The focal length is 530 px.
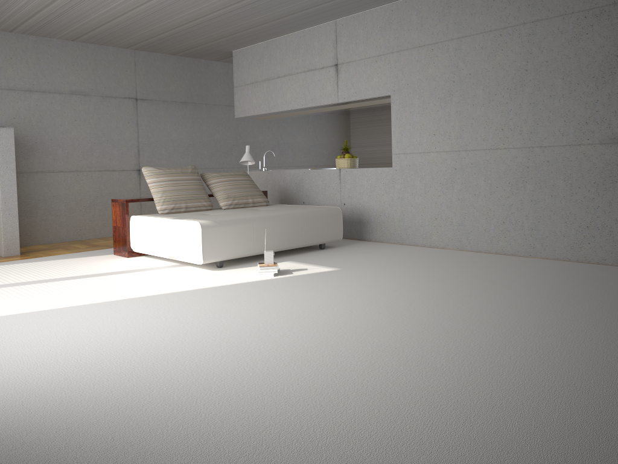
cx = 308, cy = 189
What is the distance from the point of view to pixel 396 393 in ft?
7.93

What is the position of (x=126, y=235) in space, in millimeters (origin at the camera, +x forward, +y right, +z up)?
(6545, -2240, -572)

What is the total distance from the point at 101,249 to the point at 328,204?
10.7 feet

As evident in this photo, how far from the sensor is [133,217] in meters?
6.49

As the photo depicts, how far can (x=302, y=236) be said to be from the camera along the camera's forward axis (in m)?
6.39

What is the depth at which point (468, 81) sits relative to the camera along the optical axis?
20.3 feet

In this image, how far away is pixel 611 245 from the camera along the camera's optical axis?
5190 mm

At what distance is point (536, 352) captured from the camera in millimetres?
2880

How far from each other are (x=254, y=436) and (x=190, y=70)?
8.66m

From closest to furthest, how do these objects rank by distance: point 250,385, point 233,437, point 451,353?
point 233,437 < point 250,385 < point 451,353

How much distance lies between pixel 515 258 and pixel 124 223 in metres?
4.59

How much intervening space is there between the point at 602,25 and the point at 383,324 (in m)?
3.80

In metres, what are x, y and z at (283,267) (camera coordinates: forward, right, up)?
(5.61, -0.26, -0.82)

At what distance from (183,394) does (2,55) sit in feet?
23.3

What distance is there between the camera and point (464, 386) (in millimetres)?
2463

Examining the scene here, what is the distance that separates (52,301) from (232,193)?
315cm

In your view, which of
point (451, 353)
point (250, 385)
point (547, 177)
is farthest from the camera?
point (547, 177)

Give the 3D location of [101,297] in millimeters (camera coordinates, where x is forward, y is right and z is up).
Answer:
(4476, -1739, -907)

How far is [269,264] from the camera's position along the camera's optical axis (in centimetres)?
523

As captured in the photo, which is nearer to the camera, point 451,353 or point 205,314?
point 451,353

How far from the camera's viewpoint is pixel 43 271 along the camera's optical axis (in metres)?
5.78

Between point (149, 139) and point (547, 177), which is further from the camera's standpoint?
point (149, 139)

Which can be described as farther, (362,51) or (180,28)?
(180,28)
